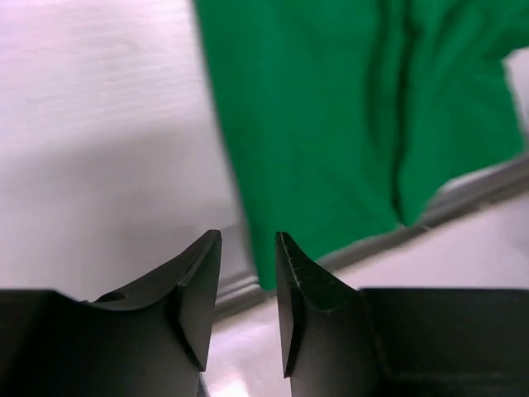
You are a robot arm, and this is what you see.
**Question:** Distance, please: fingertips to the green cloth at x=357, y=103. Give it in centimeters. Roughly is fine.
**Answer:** 10

